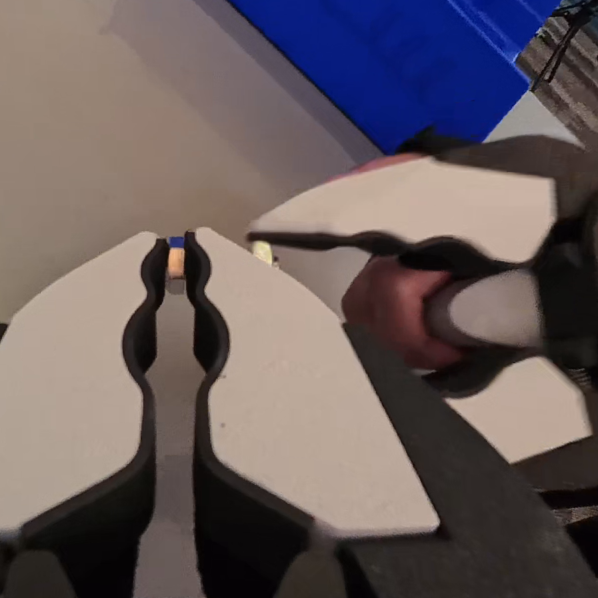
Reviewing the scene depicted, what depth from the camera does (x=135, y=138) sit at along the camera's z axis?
282 mm

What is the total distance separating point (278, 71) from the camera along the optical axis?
39.0 centimetres

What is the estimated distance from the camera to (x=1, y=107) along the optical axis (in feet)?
0.776

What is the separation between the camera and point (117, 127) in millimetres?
276

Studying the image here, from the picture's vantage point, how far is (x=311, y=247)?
0.153m

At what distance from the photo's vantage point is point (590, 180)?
7.33 inches

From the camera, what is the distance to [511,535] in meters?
0.071

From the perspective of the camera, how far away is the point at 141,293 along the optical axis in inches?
3.84

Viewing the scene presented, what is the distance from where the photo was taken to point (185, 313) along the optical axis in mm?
256
